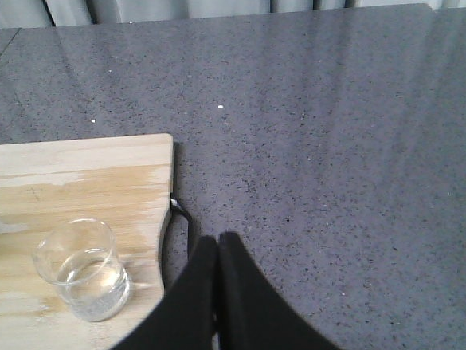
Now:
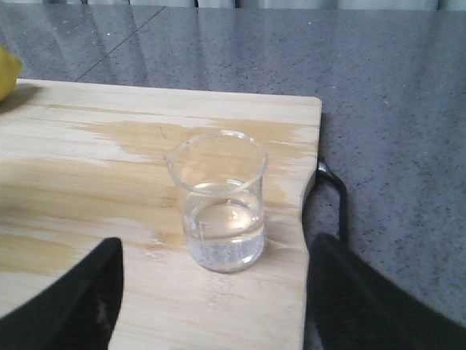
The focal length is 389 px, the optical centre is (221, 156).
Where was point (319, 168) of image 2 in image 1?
[172, 205]
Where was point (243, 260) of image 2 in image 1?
[114, 306]
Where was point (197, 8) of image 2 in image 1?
[55, 27]
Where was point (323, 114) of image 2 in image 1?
[177, 144]
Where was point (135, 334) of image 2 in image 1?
out of view
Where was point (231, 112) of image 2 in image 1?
[96, 160]
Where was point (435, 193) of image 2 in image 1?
[257, 206]
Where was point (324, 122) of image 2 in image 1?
[178, 152]
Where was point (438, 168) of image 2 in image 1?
[260, 183]
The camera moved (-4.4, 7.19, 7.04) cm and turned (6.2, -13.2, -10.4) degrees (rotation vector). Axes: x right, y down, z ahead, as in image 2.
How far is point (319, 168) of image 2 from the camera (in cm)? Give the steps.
Same point in image 1: (172, 205)
Lens distortion: small
Corrected for the turn = (172, 205) rotated by (-6.2, 13.2, 10.4) degrees = (249, 246)
Shift in y = 246 - 168 = 78 px
Pixels from centre = 246 - 156 = 90 px
Depth = (focal length * move down - pixels from centre * move ahead) / shift = (389 * 7.19 - 90 * 7.04) / 78 = (2796.91 - 633.6) / 78 = 2163.31 / 78 = 27.7 cm
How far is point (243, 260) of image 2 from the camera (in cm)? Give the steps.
Same point in image 1: (114, 306)
Lens distortion: small
Corrected for the turn = (114, 306) rotated by (-6.2, 13.2, 10.4) degrees = (174, 334)
Shift in y = 334 - 260 = 74 px
Pixels from centre = 334 - 156 = 178 px
Depth = (focal length * move down - pixels from centre * move ahead) / shift = (389 * 7.19 - 178 * 7.04) / 74 = (2796.91 - 1253.12) / 74 = 1543.79 / 74 = 20.9 cm
